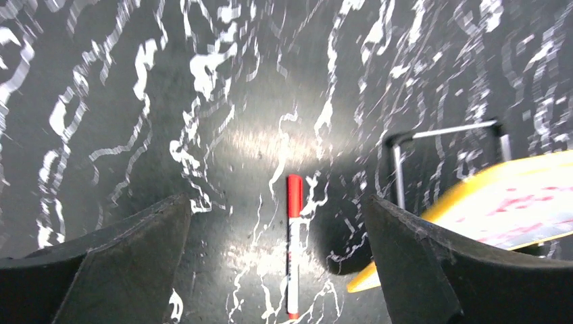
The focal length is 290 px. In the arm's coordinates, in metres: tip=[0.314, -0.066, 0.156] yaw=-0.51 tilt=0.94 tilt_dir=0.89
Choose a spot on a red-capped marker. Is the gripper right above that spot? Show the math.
Red-capped marker: pixel (292, 256)
Spot straight below the gripper: (246, 188)
Error right in the picture ≈ 0.048 m
Error up in the picture ≈ -0.069 m
Picture right, in the arm's axes = (cos(yaw), sin(yaw)) = (cos(-0.51), sin(-0.51)) = (0.873, -0.488)
Picture up, in the arm's axes = (-sin(yaw), cos(yaw)) = (0.488, 0.873)
Move = error right × picture right + error up × picture up = 0.048 × (0.873, -0.488) + (-0.069) × (0.488, 0.873) = (0.008, -0.084) m
Goal = tip + move = (0.314, -0.066) + (0.008, -0.084) = (0.322, -0.150) m
Distance to move = √(0.008² + (-0.084)²) = 0.084 m
Lined up (within 0.02 m)? 0.084 ≥ 0.02, so no
